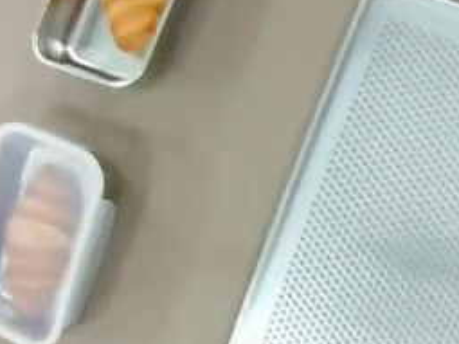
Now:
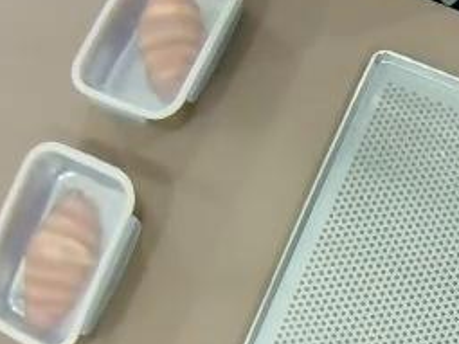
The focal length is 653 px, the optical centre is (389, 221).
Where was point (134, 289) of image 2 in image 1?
[120, 267]
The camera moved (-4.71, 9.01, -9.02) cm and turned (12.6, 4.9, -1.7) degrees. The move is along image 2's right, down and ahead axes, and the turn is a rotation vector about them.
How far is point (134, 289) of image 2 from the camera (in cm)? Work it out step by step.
In image 1: (120, 267)
Lens distortion: too large to triangulate
Depth by eye ≈ 62.6 cm
